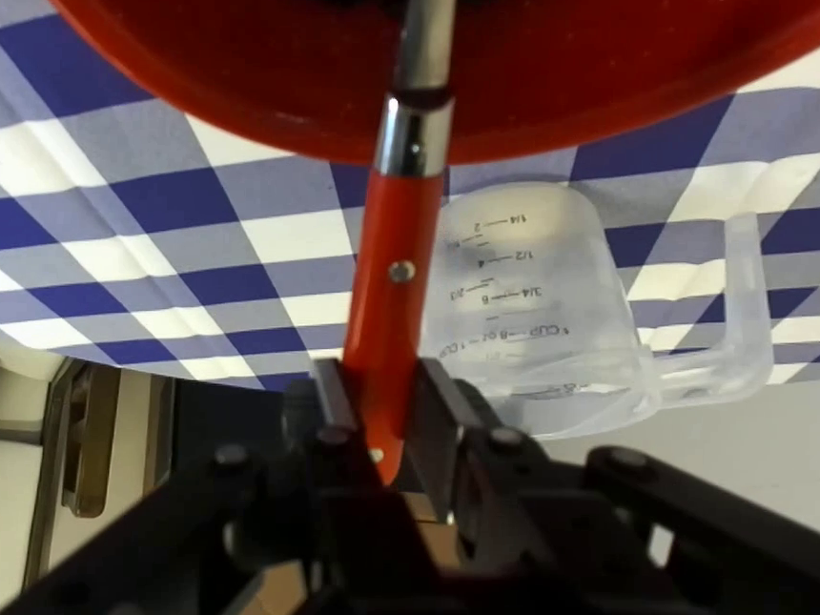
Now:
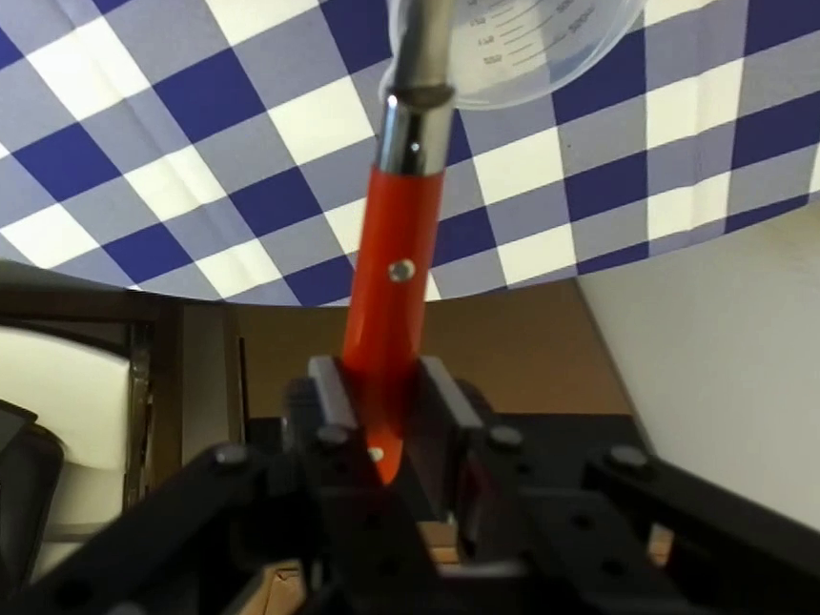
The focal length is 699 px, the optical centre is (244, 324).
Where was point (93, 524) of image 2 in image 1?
[18, 421]
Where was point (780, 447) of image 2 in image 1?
hidden
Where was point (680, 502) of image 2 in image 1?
on the gripper
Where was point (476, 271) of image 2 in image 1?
hidden
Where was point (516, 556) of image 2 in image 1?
on the gripper
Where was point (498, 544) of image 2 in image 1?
on the gripper
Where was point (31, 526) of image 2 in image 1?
out of view
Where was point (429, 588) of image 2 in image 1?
on the gripper
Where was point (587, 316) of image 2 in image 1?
hidden
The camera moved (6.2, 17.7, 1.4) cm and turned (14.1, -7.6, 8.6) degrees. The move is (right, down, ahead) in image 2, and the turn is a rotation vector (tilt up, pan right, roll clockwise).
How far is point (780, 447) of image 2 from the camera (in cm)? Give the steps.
Same point in image 1: hidden, so can't triangulate
Depth ≈ 75.1 cm
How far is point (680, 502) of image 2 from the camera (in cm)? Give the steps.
Same point in image 1: it moves with the camera, so can't triangulate
Depth ≈ 11.1 cm
